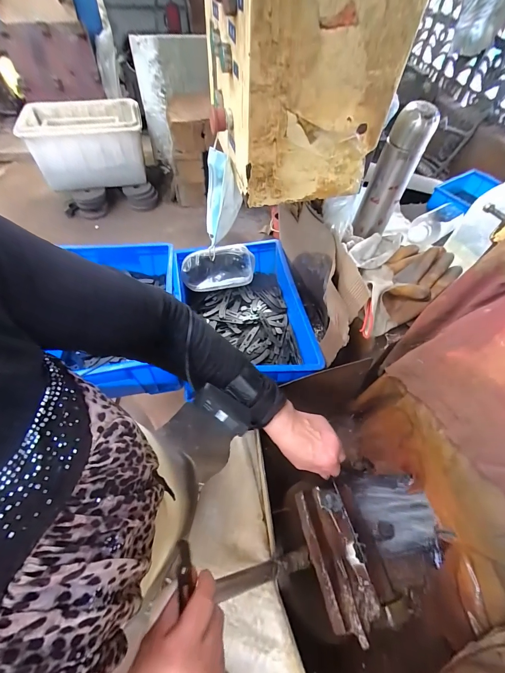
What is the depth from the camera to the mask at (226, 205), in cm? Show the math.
Opposite edges: (216, 137), (213, 257)
Physical size across the line of sight ≈ 22.7 cm
Size in the image = sqrt((216 - 213)^2 + (257 - 137)^2) = 120 px
Focal length ≈ 300 px
Distance from the camera = focal length * physical size / size in the image = 300 * 22.7 / 120 = 56.8 cm
